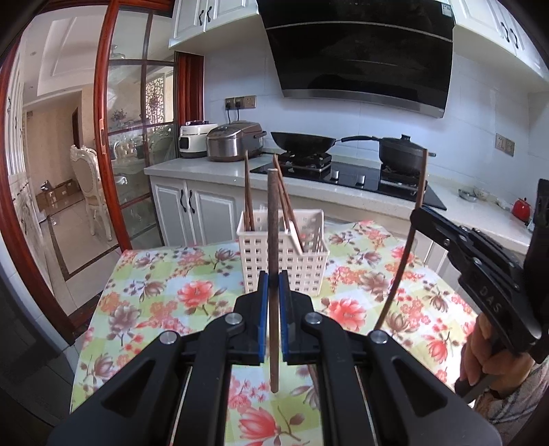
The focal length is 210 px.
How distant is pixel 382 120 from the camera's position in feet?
3.147

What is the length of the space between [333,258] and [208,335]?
0.466 meters

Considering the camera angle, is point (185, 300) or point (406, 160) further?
point (406, 160)

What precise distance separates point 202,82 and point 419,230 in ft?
5.824

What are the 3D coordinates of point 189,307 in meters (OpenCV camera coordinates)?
(-0.159, 0.155, 0.356)

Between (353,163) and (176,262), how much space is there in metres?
1.019

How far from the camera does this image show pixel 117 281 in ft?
1.289

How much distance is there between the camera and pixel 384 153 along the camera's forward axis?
2.491 feet

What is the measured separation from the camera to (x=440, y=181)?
0.915 metres

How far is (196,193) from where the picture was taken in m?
1.004

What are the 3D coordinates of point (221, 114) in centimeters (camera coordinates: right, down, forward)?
(-38.9, -82.7, 139.4)

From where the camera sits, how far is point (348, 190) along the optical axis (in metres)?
0.685

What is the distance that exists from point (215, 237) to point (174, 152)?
3.056ft

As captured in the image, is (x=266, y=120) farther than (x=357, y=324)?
Yes

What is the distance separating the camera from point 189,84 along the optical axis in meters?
1.299

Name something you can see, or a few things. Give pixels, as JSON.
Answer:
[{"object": "white basket", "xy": [292, 268]}]

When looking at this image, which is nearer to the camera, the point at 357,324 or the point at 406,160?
the point at 357,324

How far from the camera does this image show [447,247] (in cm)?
11.7
